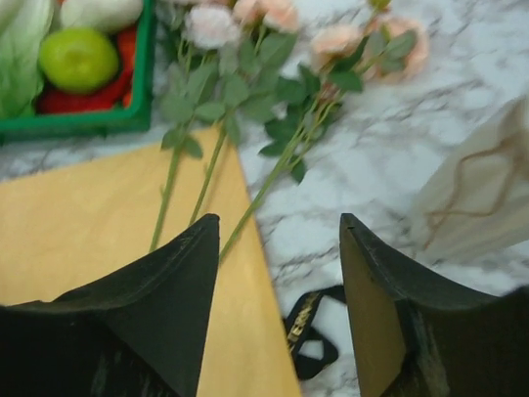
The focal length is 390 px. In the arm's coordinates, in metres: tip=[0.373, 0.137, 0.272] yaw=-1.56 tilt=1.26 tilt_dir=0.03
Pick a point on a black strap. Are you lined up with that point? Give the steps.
Black strap: pixel (298, 329)
Spot straight below the gripper: (304, 288)
Offset right in the image ≈ -0.005 m
Offset up in the image ≈ -0.038 m
Image right, in the arm's axes = (cos(yaw), sin(yaw)) = (cos(-1.56), sin(-1.56)) = (0.011, -1.000)
Image up, in the arm's axes = (-sin(yaw), cos(yaw)) = (1.000, 0.011)
Move = offset right · image right + offset up · image up = -0.005 · (0.011, -1.000) + (-0.038) · (1.000, 0.011) = (-0.038, 0.005) m
Goal = tip + move = (0.373, 0.137) + (-0.038, 0.005) = (0.335, 0.142) m
Distance to move = √((-0.038)² + 0.005²) = 0.038 m
Lined up (within 0.02 m)? 0.038 ≥ 0.02, so no
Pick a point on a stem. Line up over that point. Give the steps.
Stem: pixel (223, 133)
Spot straight below the gripper: (304, 288)
Offset right in the image ≈ -0.085 m
Offset up in the image ≈ 0.164 m
Image right, in the arm's axes = (cos(yaw), sin(yaw)) = (cos(-1.56), sin(-1.56)) = (0.011, -1.000)
Image up, in the arm's axes = (-sin(yaw), cos(yaw)) = (1.000, 0.011)
Move = offset right · image right + offset up · image up = -0.085 · (0.011, -1.000) + 0.164 · (1.000, 0.011) = (0.163, 0.087) m
Goal = tip + move = (0.373, 0.137) + (0.163, 0.087) = (0.536, 0.224) m
Distance to move = √(0.163² + 0.087²) = 0.185 m
Lined up to begin with (within 0.02 m)? 0.185 ≥ 0.02, so no
